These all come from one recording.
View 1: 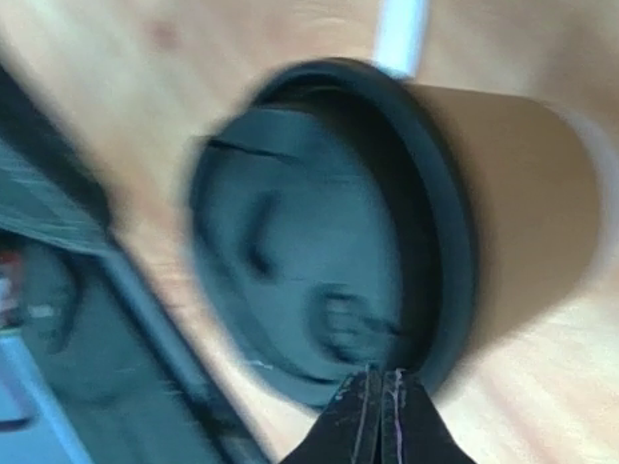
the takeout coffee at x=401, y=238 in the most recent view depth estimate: 179 mm.
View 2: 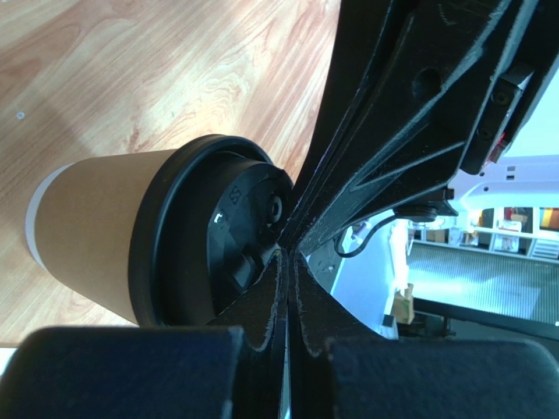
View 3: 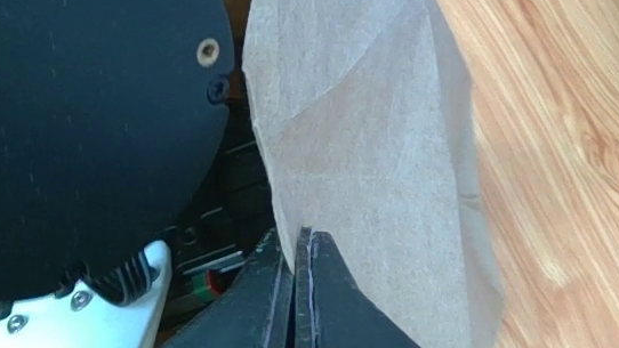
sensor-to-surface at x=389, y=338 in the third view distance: 92 mm.
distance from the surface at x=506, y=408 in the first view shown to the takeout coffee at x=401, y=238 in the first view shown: 136 mm.
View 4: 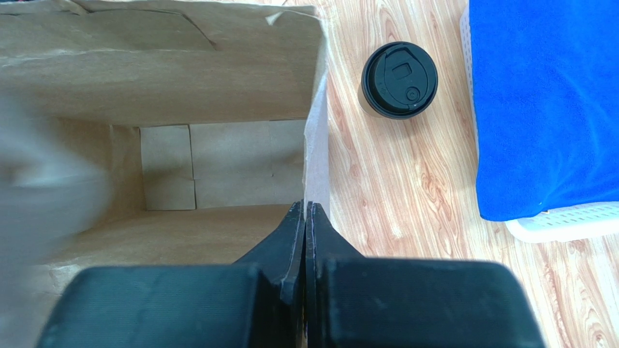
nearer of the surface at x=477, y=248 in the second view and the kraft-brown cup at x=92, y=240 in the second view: The kraft-brown cup at x=92, y=240 in the second view.
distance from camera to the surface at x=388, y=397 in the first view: 128 mm.
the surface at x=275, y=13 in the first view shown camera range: 349 mm.
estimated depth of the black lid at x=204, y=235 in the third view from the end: 119 mm.
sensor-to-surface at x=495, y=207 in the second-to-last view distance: 481 mm.
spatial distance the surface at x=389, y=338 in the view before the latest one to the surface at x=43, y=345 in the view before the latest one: 122 mm.
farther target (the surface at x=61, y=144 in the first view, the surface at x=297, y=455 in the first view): The surface at x=61, y=144 in the first view.
